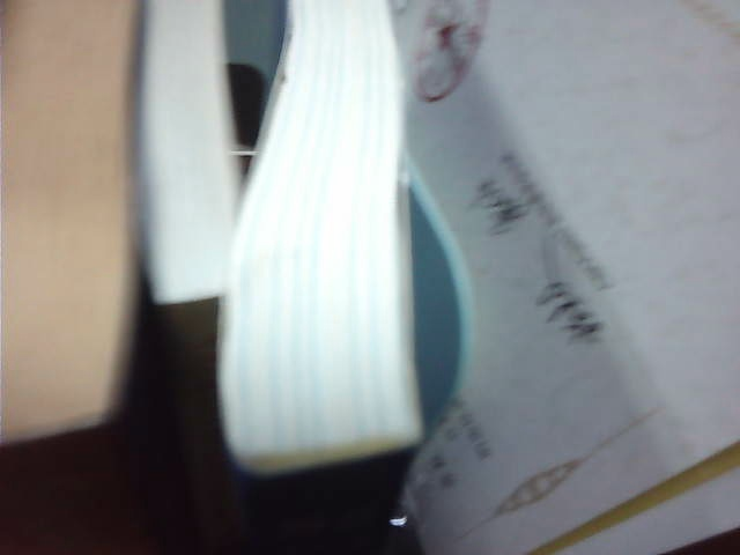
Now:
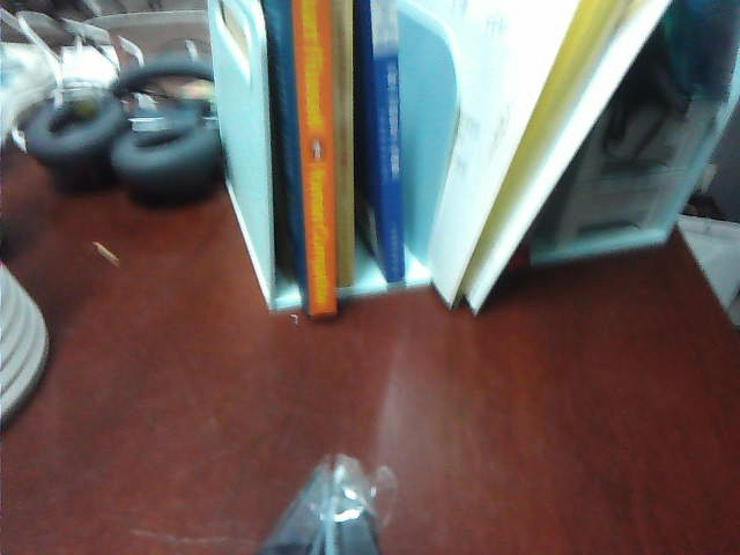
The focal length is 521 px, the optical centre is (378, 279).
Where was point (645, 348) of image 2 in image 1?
out of view
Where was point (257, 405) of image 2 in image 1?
out of view
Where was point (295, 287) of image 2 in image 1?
out of view
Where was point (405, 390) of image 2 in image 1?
out of view
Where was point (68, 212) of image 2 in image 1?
out of view
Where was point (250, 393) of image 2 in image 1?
out of view
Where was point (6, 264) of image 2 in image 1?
out of view
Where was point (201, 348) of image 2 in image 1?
out of view
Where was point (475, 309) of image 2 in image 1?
out of view
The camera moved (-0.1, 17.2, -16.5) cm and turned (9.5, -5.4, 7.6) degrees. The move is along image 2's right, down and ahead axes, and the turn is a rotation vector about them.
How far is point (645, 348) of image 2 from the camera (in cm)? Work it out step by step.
In image 1: out of view, so can't triangulate
Depth ≈ 36.3 cm
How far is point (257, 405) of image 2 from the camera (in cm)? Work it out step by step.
In image 1: out of view, so can't triangulate
Depth ≈ 29.0 cm
